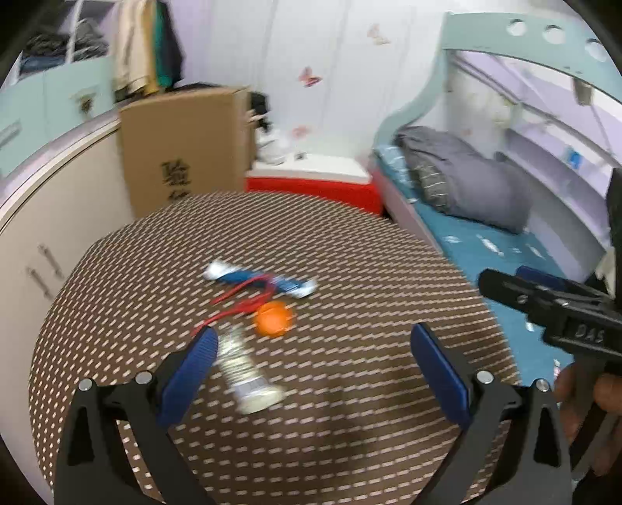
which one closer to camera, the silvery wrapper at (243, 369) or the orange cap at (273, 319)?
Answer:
silvery wrapper
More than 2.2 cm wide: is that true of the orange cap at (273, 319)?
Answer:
yes
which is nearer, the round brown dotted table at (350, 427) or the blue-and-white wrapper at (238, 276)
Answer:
round brown dotted table
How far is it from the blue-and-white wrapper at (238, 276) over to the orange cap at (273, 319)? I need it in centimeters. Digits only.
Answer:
5.8
